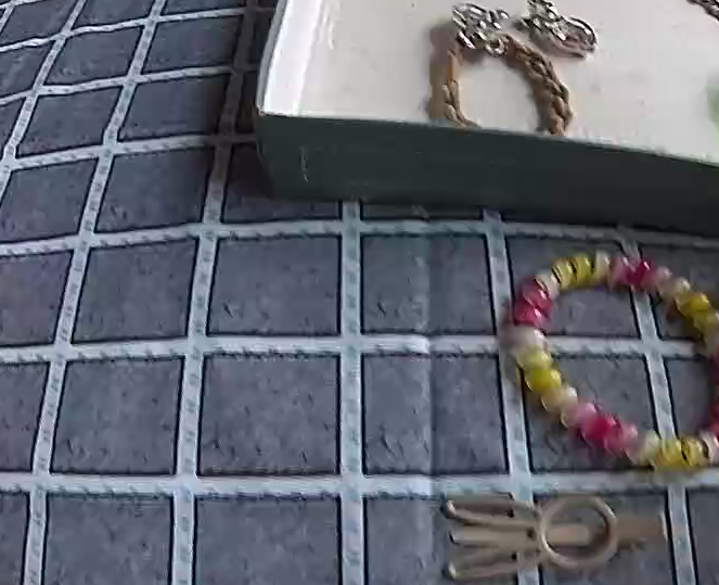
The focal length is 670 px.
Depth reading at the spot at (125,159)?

~8.7 inches

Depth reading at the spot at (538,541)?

~5.8 inches

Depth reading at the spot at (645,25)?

~10.0 inches

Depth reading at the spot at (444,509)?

~6.2 inches

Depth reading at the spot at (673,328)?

~7.2 inches

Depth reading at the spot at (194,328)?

~7.3 inches

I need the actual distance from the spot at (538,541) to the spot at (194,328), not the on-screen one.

~4.3 inches

